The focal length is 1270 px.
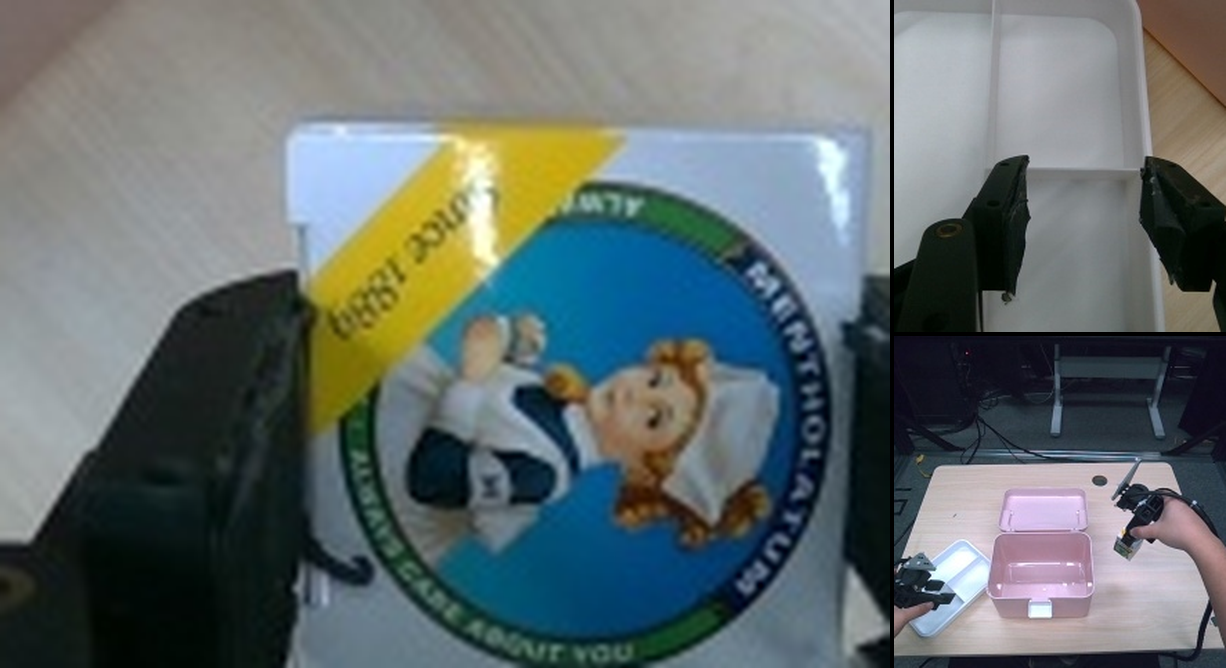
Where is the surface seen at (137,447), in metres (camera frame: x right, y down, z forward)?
(-0.018, 0.007, 0.076)

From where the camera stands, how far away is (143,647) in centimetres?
7.4

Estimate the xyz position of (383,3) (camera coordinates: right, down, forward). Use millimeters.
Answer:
(-12, -67, 254)

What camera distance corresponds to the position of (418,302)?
9.6cm

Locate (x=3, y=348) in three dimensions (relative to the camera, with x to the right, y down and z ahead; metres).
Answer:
(-0.092, 0.003, 0.265)

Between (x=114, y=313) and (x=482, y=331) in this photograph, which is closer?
(x=482, y=331)

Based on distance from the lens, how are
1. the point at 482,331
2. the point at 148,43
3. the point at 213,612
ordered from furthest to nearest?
the point at 148,43, the point at 482,331, the point at 213,612

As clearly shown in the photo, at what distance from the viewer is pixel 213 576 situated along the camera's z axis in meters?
0.073

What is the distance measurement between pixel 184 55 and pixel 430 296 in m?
0.176

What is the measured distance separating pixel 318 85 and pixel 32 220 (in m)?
0.065

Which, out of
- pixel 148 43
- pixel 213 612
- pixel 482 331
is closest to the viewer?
pixel 213 612

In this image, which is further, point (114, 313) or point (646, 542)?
point (114, 313)

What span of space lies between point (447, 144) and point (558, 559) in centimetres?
3.3

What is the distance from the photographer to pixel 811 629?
98 millimetres

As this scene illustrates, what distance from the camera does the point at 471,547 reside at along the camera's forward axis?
9.9cm

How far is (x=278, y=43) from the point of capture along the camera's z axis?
25.5cm

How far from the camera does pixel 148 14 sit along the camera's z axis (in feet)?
0.836

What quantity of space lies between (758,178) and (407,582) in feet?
0.134

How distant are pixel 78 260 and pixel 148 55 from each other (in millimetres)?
44

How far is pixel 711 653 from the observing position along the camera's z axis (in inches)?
3.89

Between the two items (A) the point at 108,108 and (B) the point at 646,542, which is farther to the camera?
(A) the point at 108,108

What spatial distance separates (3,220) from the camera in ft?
0.855

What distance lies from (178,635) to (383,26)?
0.198 m
